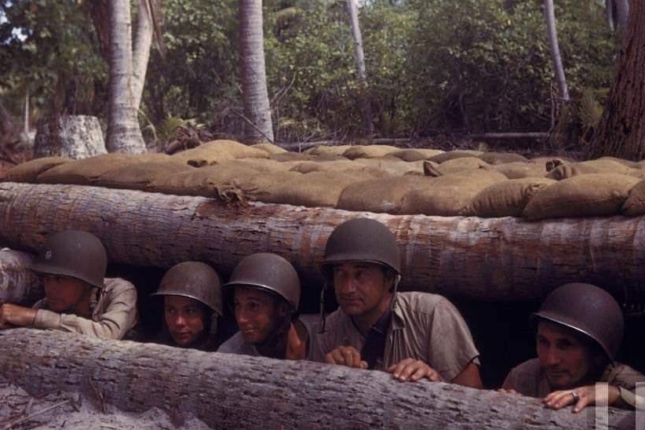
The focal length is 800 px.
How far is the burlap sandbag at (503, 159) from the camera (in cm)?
549.6
